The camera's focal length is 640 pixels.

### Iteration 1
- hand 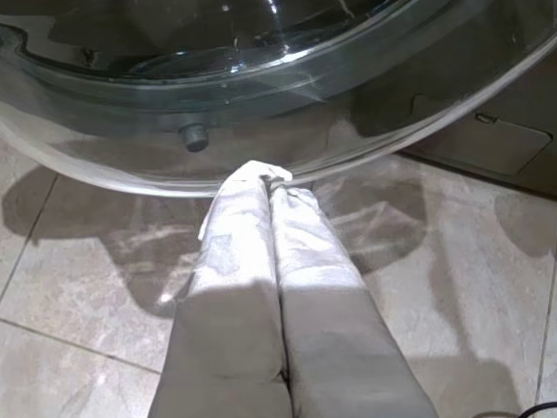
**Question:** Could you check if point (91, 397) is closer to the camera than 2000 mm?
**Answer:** Yep

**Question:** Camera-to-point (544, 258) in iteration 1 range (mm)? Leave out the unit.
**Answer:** 863


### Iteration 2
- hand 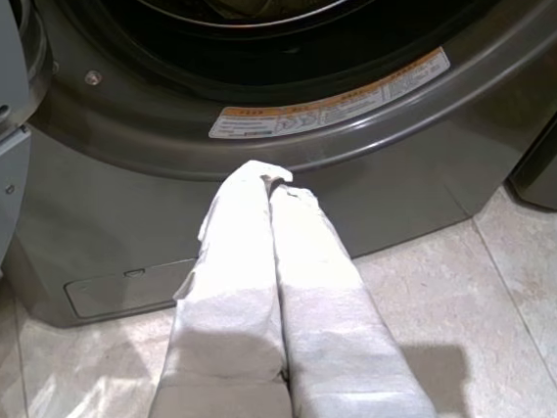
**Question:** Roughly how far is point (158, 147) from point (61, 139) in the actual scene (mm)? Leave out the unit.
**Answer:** 98


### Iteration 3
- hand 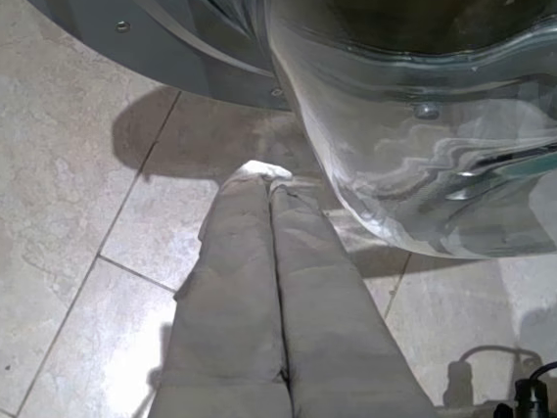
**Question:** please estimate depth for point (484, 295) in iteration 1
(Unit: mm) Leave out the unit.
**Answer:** 833

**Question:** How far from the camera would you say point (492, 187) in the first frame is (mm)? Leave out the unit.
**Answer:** 895

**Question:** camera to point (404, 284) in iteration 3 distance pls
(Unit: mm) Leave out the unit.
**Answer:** 756

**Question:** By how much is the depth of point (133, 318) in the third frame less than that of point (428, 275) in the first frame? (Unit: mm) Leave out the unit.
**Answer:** 131

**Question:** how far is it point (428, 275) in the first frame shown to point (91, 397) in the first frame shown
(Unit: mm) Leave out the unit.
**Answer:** 446

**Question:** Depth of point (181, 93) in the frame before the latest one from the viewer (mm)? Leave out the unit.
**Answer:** 546

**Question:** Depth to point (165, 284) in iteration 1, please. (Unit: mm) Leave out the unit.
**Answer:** 787

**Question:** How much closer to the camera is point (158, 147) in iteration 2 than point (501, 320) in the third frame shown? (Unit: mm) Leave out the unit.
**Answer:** 189

